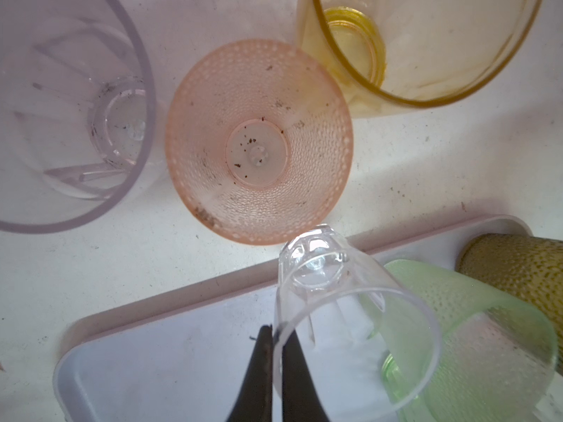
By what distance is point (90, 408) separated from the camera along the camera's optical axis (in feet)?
0.600

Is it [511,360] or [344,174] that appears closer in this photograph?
[344,174]

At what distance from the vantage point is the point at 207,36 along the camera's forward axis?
147 millimetres

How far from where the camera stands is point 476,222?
0.607 ft

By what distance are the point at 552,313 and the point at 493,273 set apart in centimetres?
3.8

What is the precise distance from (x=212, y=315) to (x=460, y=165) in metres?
0.220

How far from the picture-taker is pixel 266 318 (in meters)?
0.190

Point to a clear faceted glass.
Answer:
(334, 288)

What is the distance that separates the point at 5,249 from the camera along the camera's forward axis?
156 mm

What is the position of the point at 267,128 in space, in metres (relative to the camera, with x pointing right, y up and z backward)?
(-0.010, 0.053, -0.162)

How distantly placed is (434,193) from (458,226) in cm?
3.0

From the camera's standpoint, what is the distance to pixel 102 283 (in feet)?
0.554

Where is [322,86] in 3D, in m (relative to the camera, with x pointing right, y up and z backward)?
(0.016, 0.046, -0.093)

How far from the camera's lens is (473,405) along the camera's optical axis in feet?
0.455

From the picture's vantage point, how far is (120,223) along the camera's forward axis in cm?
16.2

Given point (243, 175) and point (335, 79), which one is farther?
point (243, 175)

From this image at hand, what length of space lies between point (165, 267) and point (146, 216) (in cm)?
3.7

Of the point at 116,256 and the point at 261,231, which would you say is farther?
the point at 116,256

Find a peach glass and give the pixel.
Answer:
(259, 141)
